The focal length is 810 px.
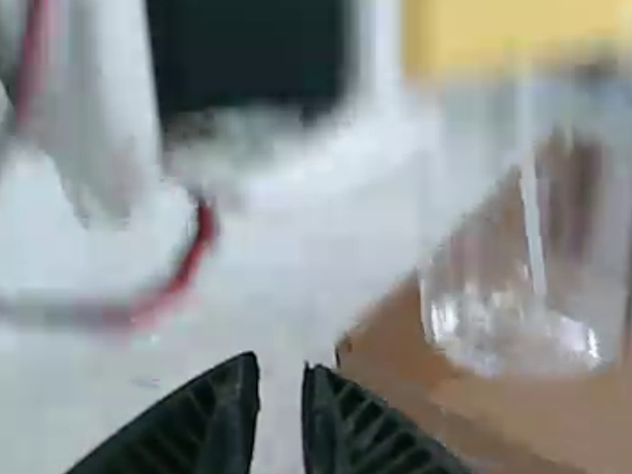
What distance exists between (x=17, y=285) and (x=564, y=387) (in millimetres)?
259

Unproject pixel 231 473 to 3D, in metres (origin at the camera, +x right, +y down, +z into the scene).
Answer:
(-0.013, 0.037, 0.125)

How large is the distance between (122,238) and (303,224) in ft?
0.311

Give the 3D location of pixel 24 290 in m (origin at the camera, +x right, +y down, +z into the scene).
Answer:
(-0.140, 0.026, 0.388)

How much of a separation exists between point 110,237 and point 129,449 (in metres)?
0.326

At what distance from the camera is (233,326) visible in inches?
13.63

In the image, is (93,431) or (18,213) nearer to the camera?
(93,431)

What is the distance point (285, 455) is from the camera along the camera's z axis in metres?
0.282

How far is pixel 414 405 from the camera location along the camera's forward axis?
0.831 ft

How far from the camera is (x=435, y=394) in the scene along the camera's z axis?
1.077 ft

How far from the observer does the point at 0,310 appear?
37.6cm

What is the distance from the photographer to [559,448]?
11.65 inches

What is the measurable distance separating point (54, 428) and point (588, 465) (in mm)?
200

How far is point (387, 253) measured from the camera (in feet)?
1.274

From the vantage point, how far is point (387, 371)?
29.5 cm

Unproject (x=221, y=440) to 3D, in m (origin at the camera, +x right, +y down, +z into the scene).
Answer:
(-0.014, 0.031, 0.121)

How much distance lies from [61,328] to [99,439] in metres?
0.076

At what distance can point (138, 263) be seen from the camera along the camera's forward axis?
1.307 ft

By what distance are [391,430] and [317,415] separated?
0.51 inches

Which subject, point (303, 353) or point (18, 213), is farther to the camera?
point (18, 213)
